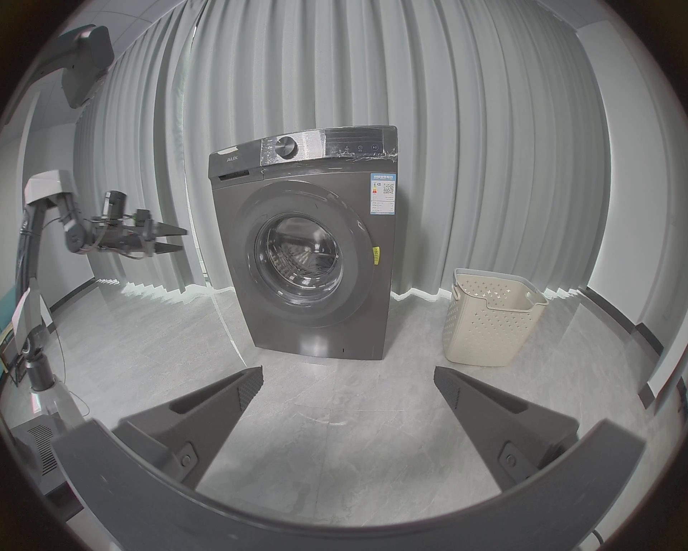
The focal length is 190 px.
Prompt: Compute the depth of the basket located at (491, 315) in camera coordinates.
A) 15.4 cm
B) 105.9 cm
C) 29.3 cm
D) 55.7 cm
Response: D

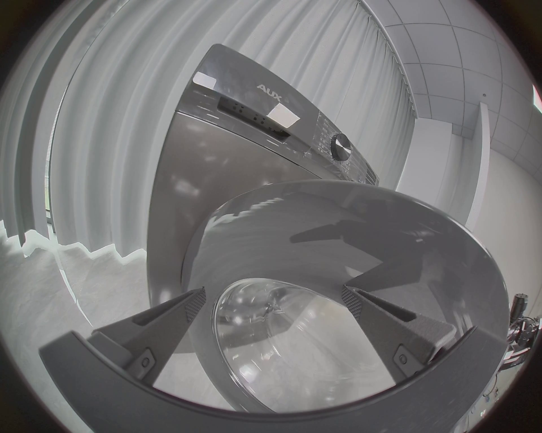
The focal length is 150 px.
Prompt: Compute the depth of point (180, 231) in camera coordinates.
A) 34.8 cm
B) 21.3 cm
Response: B

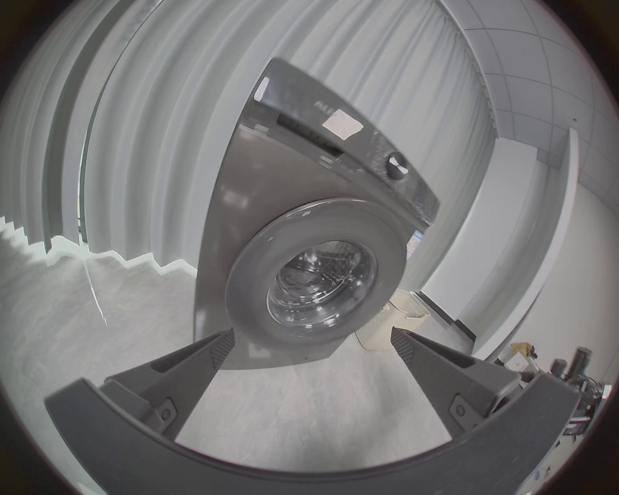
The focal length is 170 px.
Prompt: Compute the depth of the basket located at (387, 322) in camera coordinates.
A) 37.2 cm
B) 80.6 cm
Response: B

